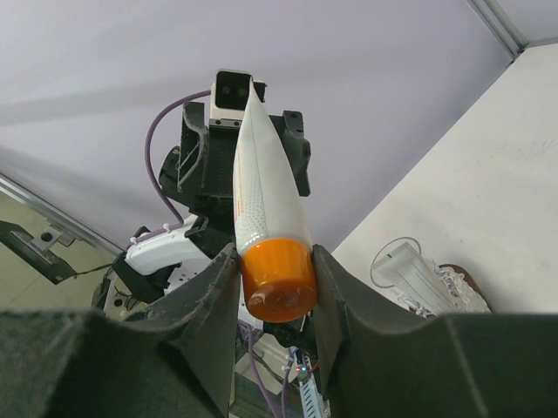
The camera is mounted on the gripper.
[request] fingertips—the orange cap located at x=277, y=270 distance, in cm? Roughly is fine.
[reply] 3 cm
